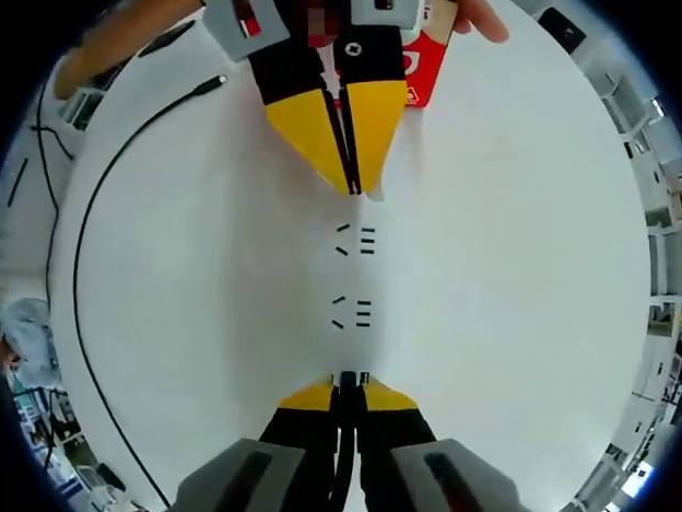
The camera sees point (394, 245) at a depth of 135 mm.
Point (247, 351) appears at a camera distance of 132 mm.
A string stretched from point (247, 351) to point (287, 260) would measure 65 mm.
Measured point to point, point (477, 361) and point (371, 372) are 74 mm apart.
